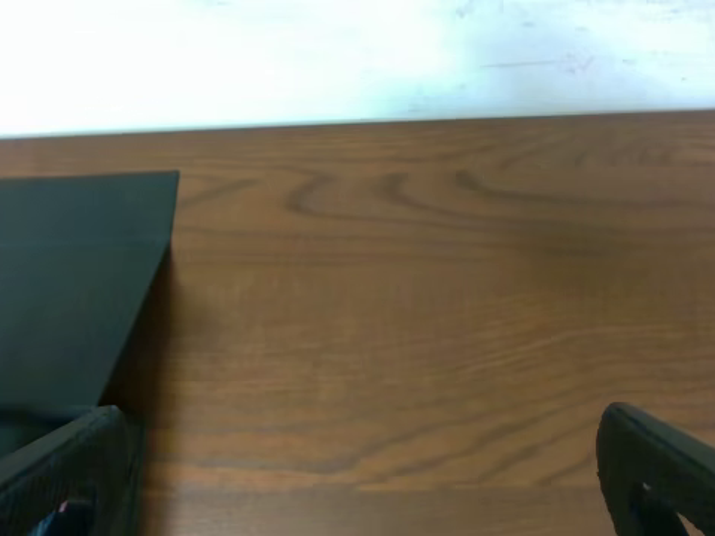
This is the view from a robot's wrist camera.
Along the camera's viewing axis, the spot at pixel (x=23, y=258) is 44.8 cm out.
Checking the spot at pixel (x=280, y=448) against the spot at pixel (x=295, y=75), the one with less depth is the spot at pixel (x=280, y=448).
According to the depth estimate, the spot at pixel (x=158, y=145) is 50.5 cm from the camera.
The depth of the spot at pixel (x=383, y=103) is 49.9 cm.
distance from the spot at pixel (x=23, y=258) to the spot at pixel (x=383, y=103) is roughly 38.0 cm
